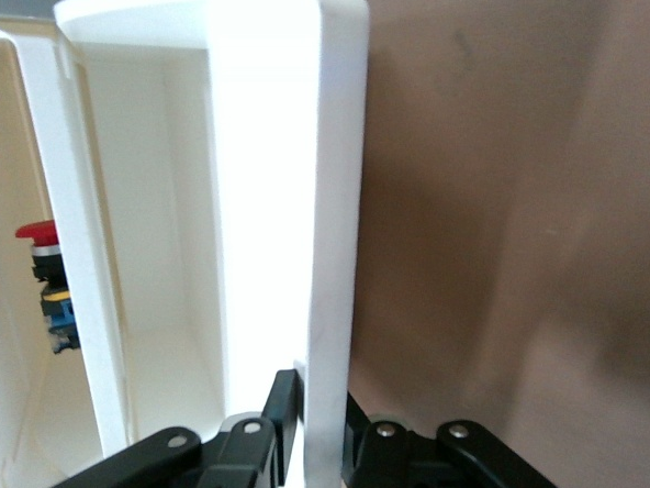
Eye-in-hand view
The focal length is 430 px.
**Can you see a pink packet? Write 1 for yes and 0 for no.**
0

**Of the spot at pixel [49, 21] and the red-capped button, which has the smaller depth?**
the spot at pixel [49, 21]

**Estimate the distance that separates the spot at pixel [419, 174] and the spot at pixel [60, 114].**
16.3cm

